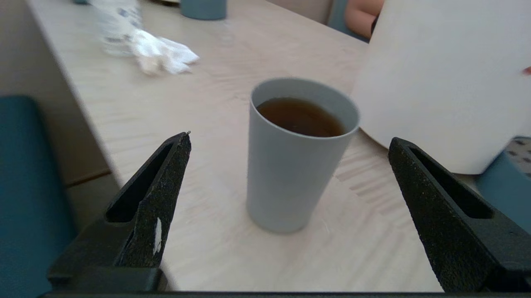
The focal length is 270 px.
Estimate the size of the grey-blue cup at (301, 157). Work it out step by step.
Physical span ≈ 13.4 cm
Edges: (296, 231), (307, 80)
Span in the image = √((307 − 296)² + (231 − 80)²) = 151 px
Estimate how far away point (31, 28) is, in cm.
81.7
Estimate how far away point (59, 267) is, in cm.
6.3
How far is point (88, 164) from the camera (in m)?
1.20
